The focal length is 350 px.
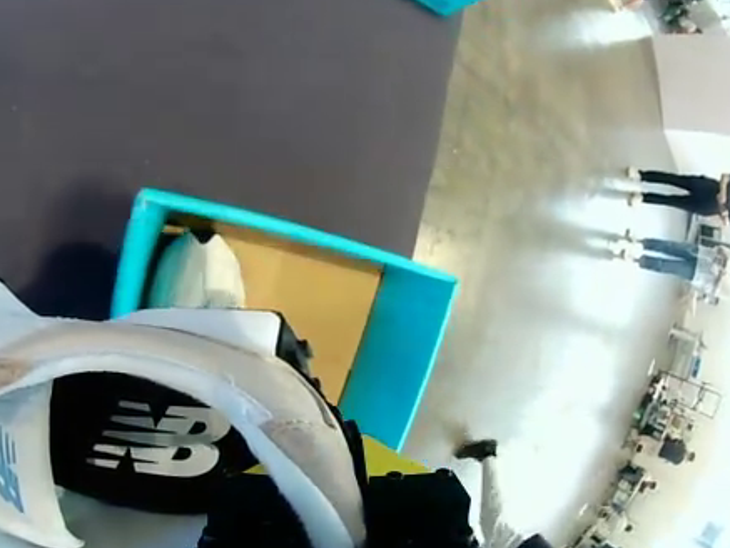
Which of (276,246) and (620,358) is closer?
(276,246)

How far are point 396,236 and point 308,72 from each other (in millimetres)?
244

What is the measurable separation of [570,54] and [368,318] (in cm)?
282.4

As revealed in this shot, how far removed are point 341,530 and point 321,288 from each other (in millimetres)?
366

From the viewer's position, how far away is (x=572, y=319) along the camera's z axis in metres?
2.377

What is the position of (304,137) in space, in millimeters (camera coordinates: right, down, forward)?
(-68, -161, 388)

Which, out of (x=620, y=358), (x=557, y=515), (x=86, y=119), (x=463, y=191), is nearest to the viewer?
(x=86, y=119)

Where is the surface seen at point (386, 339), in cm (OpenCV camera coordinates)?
(2.7, 7.9, 41.8)

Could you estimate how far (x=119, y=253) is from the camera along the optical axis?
1.001ft

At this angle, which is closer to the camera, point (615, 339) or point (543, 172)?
point (543, 172)

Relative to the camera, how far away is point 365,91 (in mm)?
414

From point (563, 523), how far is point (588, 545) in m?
2.623

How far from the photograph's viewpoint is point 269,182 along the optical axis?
1.237 ft

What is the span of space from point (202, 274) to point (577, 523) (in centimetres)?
784.9

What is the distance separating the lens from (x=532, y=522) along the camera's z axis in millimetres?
3118

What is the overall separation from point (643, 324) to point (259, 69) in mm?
5223

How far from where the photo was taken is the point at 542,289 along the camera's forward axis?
2057mm

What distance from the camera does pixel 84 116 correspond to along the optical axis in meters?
0.258

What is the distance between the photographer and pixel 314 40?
0.370m

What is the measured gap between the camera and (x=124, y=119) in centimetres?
28.3

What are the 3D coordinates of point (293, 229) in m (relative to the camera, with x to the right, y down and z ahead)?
(-0.053, -0.034, 0.258)

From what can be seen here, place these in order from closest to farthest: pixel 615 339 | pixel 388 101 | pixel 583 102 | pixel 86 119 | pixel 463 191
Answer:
pixel 86 119, pixel 388 101, pixel 463 191, pixel 583 102, pixel 615 339
